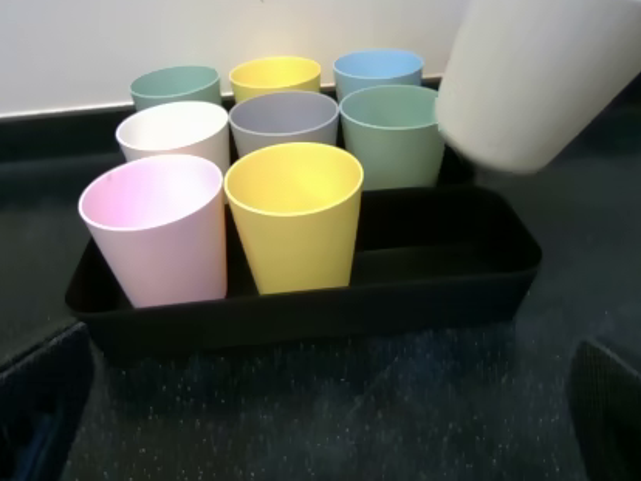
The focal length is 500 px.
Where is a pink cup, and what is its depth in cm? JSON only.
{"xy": [155, 226], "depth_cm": 25.3}
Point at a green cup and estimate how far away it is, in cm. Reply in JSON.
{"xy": [392, 133], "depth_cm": 34.9}
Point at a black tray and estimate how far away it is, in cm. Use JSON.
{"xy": [485, 259], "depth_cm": 35.2}
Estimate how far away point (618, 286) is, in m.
0.33
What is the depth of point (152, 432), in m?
0.26
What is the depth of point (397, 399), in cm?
26.4
